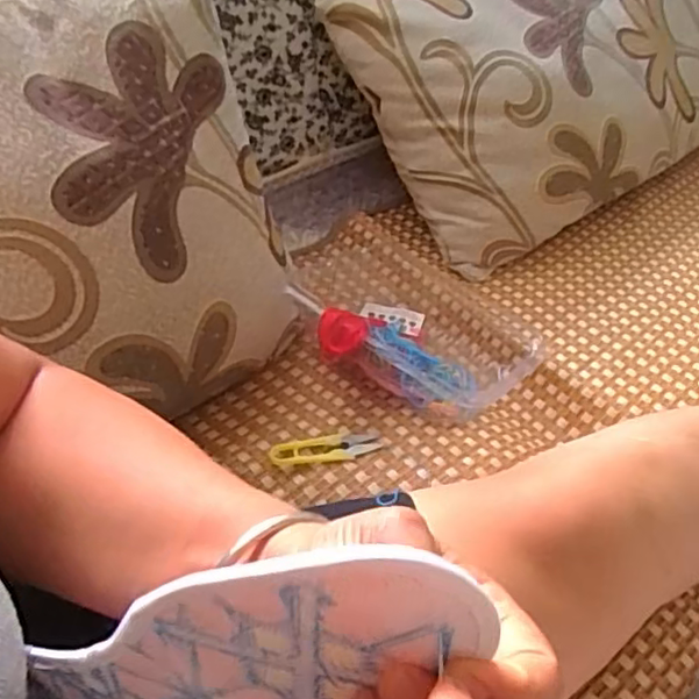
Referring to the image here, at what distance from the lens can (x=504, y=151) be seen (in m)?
0.758

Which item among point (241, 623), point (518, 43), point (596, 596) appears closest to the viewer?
point (241, 623)

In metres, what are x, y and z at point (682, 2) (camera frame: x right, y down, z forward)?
(0.490, -0.503, 0.947)

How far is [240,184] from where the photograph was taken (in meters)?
0.605

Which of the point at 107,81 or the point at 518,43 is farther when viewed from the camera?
the point at 518,43

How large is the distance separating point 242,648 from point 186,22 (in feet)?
1.661

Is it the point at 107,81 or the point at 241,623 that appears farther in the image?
the point at 107,81

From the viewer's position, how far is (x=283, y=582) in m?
0.191

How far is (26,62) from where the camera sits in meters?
0.529

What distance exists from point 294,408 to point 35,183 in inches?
10.35

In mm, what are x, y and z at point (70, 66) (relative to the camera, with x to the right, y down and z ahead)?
(-184, -197, 540)

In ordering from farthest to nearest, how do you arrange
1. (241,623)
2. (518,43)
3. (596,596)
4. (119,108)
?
(518,43), (119,108), (596,596), (241,623)

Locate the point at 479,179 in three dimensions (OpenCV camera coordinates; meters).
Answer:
(0.152, -0.186, 0.755)

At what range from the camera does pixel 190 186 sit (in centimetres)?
56.4

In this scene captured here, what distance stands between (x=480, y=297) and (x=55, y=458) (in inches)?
20.08

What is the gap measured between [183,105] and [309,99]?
282 millimetres

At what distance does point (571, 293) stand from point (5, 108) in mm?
548

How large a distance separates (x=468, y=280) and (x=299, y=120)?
26.5cm

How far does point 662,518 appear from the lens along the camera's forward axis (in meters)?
0.455

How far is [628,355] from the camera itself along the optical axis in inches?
27.41

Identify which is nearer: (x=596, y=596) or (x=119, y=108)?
(x=596, y=596)

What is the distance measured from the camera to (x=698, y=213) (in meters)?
0.875

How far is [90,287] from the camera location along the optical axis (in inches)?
20.43
